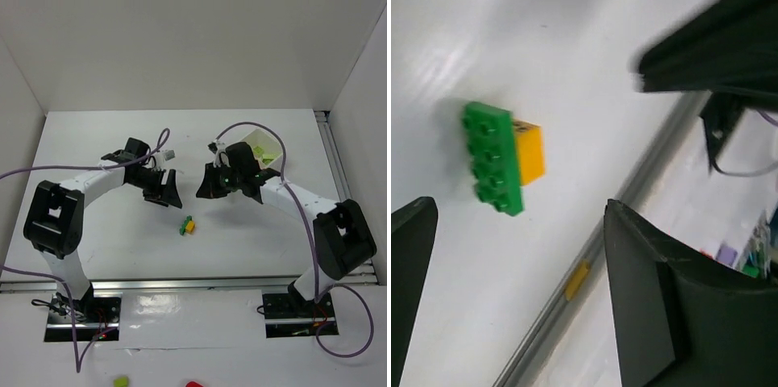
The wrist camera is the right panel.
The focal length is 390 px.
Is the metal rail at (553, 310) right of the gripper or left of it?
Right.
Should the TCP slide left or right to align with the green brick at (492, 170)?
Left.
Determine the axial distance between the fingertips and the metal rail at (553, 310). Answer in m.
About 0.038 m.
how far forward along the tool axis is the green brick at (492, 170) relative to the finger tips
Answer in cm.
About 5.5 cm.
